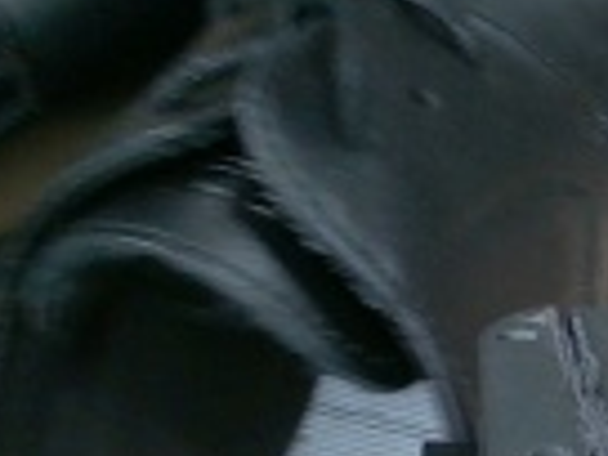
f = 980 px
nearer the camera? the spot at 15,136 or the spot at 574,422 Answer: the spot at 574,422
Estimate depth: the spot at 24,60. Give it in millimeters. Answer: 227 mm
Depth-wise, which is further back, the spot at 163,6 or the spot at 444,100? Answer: the spot at 163,6
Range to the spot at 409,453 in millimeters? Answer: 202 mm
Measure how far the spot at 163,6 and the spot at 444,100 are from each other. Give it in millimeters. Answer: 124 mm
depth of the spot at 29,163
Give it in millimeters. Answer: 235 mm
